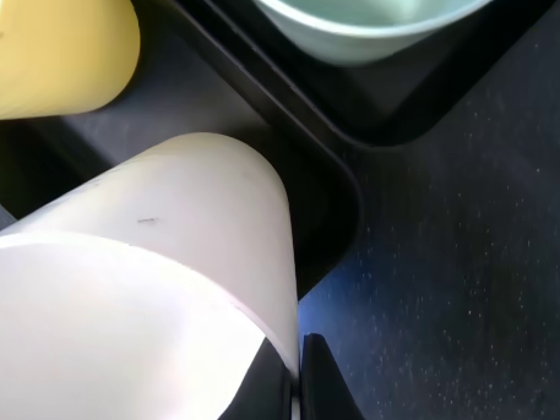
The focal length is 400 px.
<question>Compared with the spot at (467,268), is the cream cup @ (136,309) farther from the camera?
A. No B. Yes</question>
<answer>A</answer>
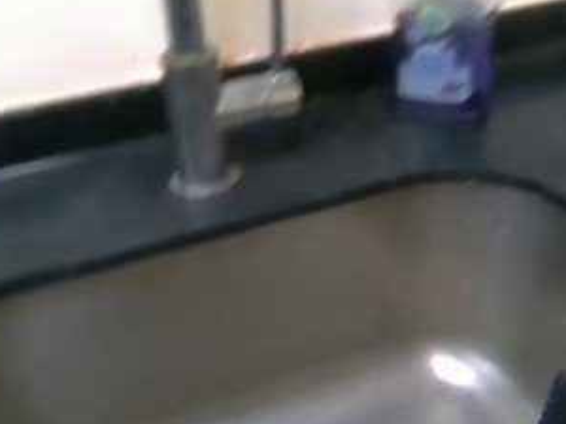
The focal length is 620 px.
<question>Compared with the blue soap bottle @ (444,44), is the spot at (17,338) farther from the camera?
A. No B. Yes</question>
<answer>A</answer>
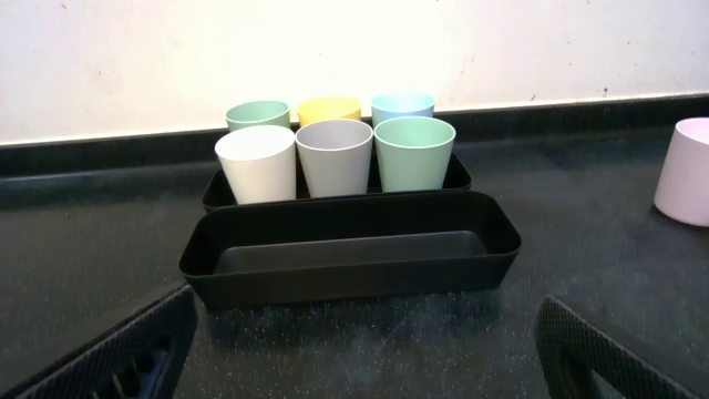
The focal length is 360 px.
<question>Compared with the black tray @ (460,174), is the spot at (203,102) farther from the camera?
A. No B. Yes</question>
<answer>B</answer>
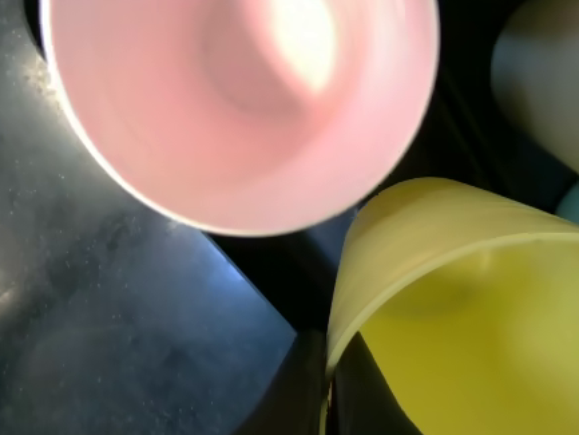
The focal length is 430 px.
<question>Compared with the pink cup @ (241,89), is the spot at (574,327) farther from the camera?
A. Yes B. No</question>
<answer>B</answer>
